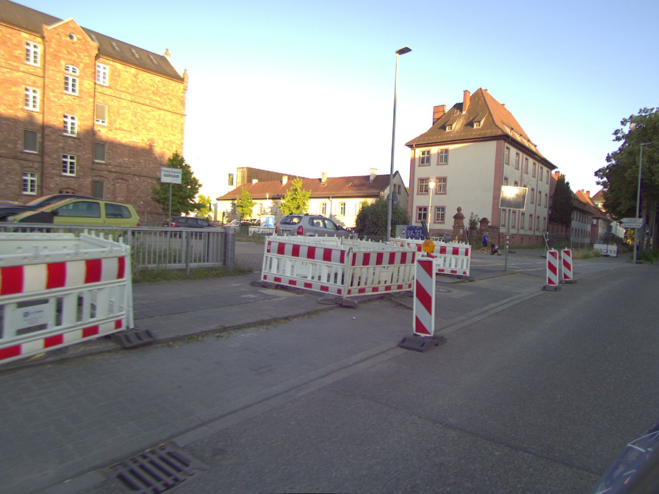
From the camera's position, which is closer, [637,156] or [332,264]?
[332,264]

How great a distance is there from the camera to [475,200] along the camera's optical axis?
4564 cm

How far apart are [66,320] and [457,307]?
7029mm

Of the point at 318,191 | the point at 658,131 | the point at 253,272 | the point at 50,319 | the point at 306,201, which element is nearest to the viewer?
the point at 50,319

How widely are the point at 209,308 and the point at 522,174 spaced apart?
164ft

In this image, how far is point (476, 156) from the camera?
153ft

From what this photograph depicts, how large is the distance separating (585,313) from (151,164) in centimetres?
4601

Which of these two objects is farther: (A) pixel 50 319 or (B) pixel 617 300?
(B) pixel 617 300

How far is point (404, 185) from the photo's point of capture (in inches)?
2234

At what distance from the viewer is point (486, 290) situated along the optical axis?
11187 mm

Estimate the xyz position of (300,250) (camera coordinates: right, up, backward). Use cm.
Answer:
(-63, -7, -866)

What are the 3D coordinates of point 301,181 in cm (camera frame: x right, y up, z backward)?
(-395, 882, -5669)

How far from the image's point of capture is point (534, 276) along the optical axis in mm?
16255

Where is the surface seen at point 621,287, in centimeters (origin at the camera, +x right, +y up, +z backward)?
(934, -126, -1354)

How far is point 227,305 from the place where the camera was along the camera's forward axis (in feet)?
22.8

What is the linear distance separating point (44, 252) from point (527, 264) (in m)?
21.8

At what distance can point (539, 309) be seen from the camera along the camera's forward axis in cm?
908

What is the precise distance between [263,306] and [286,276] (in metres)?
1.74

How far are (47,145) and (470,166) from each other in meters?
43.0

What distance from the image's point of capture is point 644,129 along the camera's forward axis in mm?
36888

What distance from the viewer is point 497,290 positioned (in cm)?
1129

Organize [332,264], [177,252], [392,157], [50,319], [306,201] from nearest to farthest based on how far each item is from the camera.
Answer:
[50,319]
[332,264]
[177,252]
[392,157]
[306,201]

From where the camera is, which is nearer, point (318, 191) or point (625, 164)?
point (625, 164)
